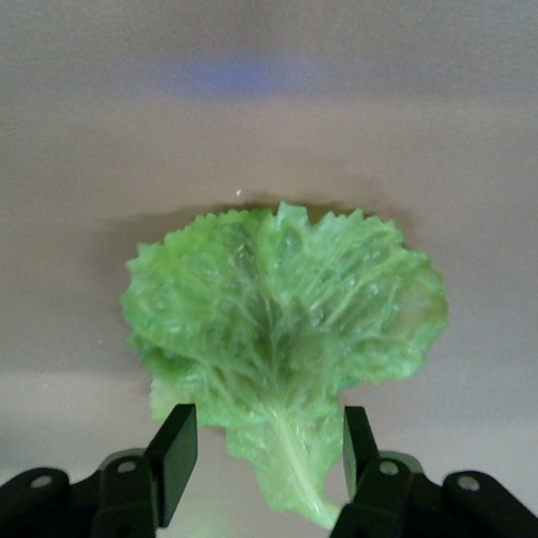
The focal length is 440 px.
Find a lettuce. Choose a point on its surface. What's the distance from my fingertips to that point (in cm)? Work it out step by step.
Where the fingertips would meet: pixel (272, 428), depth ≈ 16.4 cm
Lettuce: pixel (261, 311), depth ≈ 14.3 cm
Forward = object depth − fingertip depth = 14.3 − 16.4 = -2.1 cm
Right of the fingertips ≈ -0.2 cm
Down from the fingertips ≈ -4.7 cm
Distance = √(forward² + right² + down²) = √((-2.1)² + (-0.2)² + (-4.7)²) = 5.2 cm
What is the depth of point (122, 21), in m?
0.107
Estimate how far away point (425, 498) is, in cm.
10.8
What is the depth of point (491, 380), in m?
0.210
